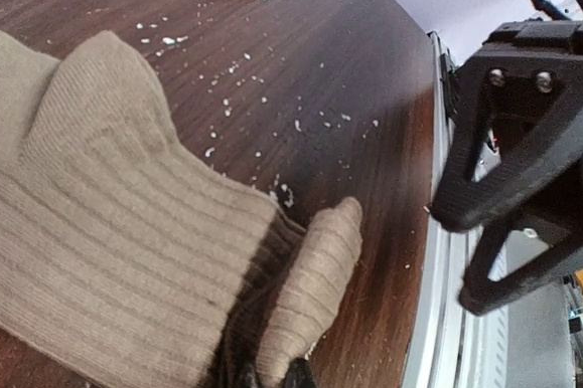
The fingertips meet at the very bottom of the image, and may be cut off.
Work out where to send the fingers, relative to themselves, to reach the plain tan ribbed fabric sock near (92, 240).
5.1 centimetres to the left; 4.0 centimetres up; 0.9 centimetres forward
